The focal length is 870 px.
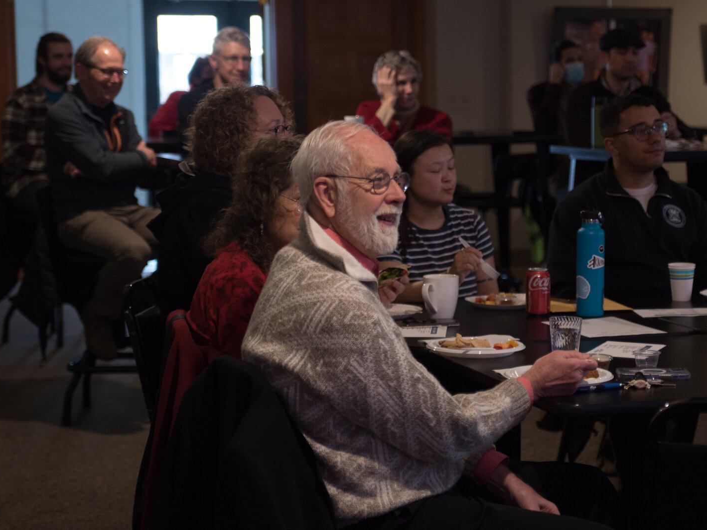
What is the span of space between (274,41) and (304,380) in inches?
260

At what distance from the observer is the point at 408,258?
2773 millimetres

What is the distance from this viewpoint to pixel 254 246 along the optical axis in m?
1.78

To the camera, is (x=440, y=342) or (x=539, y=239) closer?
(x=440, y=342)

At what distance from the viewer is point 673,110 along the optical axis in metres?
7.89

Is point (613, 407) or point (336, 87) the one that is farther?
point (336, 87)

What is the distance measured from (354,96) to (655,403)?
643 centimetres

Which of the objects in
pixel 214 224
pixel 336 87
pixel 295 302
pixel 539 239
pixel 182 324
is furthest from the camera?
pixel 336 87

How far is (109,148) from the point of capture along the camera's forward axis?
4.17 meters

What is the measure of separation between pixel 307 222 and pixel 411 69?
3646 mm

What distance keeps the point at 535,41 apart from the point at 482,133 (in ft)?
6.55

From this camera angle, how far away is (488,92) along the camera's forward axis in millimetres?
7514

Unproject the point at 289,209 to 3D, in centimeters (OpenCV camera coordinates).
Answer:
(-13, -11, 180)

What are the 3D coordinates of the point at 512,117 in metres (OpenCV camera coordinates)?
(1.36, -1.26, 7.43)

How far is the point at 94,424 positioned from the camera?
355cm

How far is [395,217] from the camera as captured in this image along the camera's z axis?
4.79ft

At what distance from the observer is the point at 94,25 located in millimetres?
9254

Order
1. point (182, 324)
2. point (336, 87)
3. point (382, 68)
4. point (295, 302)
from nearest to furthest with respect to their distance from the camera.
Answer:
point (295, 302) < point (182, 324) < point (382, 68) < point (336, 87)

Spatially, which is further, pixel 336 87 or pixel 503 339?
pixel 336 87

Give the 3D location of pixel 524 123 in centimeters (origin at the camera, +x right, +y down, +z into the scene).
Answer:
(148, -123, 749)

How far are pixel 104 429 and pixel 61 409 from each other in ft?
1.27

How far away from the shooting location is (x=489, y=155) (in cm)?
750

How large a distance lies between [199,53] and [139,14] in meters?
0.77
